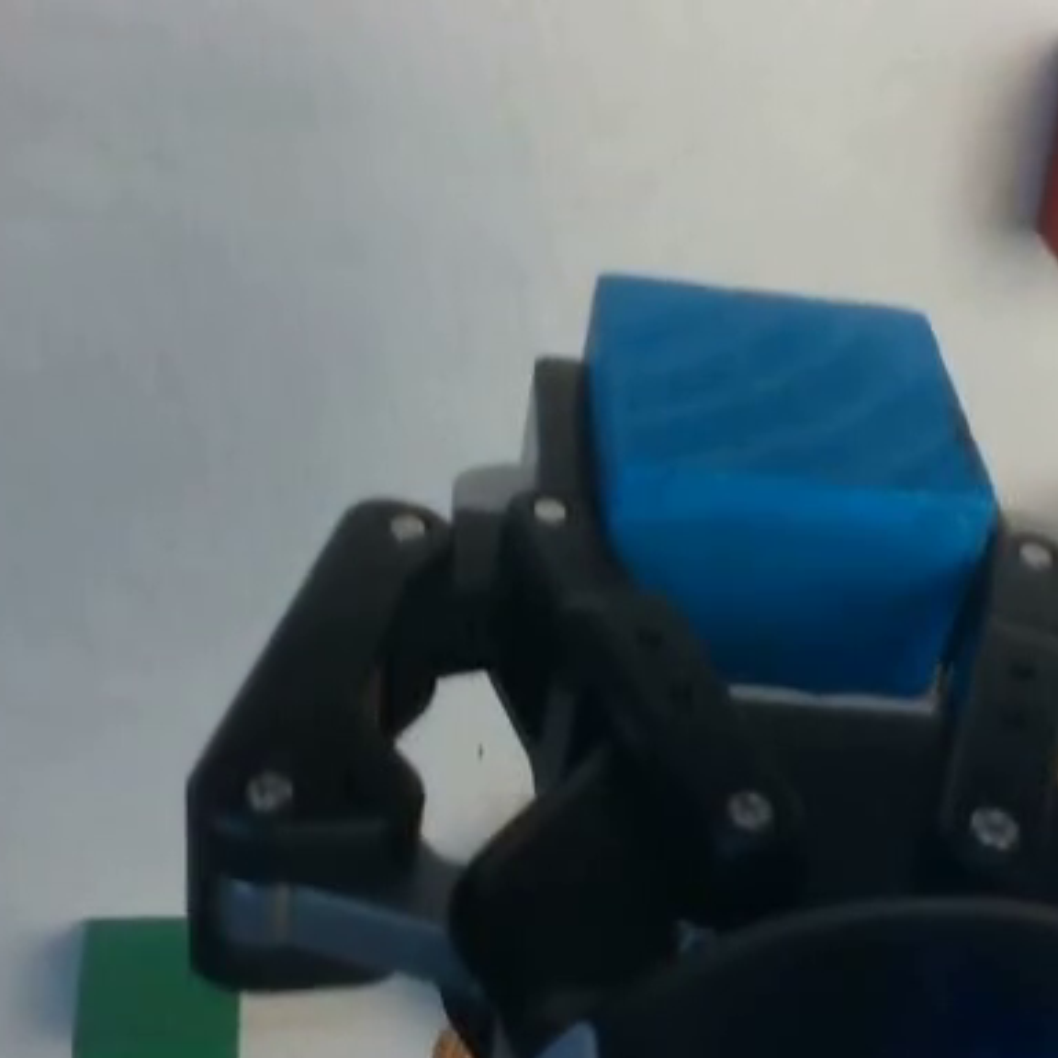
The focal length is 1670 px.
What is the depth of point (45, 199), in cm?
37.6
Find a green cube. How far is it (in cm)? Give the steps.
Position in the image: (158, 1034)
Edges: (75, 1026), (238, 1026)
Size in the image = 238 − 75 = 163 px
Actual size ≈ 4.8 cm
Depth = focal length × actual size ÷ size in the image = 1670 × 4.8 ÷ 163 = 49.2 cm
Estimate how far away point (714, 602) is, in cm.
18.8
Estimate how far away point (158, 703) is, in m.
0.480
